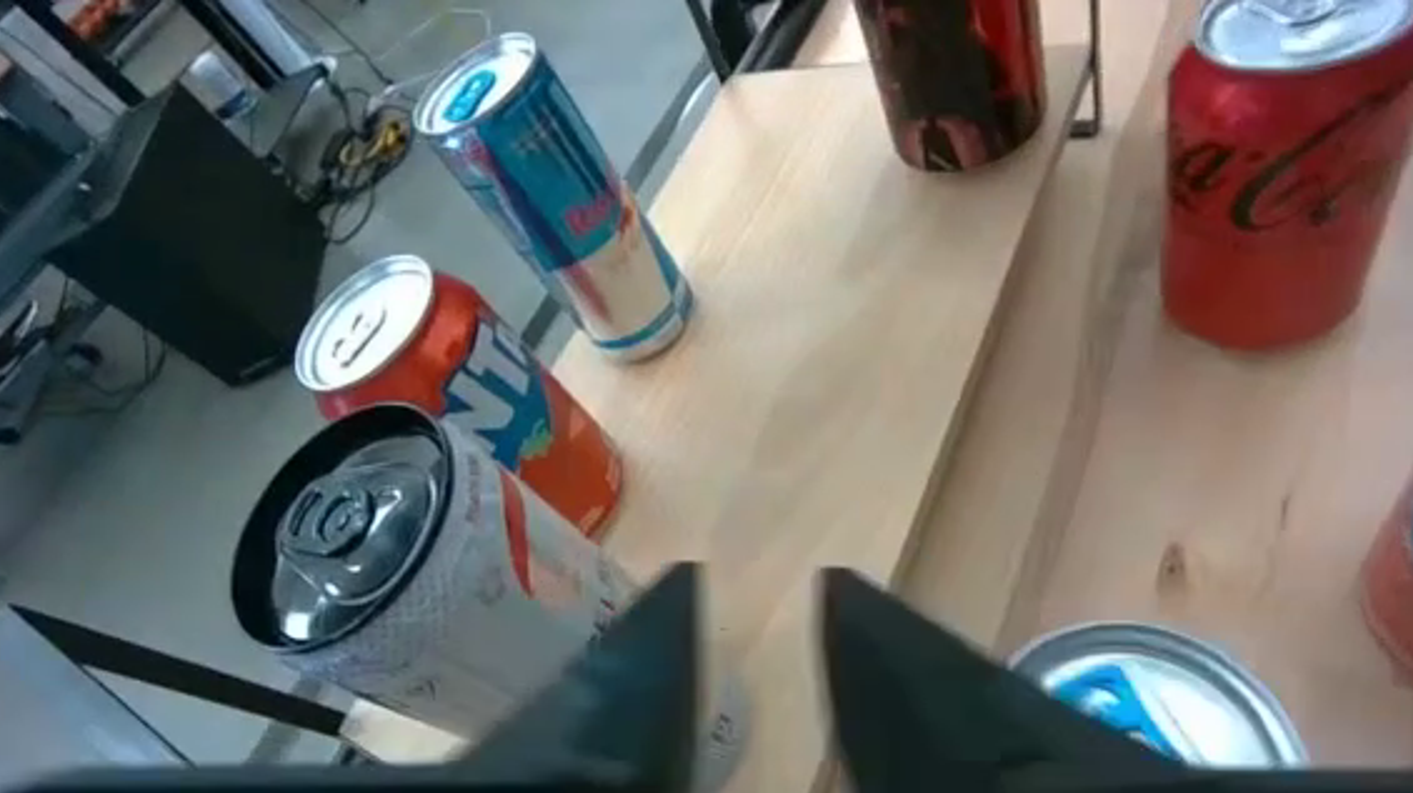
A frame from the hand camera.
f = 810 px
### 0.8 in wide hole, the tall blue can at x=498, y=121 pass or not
no

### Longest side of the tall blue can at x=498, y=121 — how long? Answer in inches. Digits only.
5.5

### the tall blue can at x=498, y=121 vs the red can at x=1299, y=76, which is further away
tall blue can

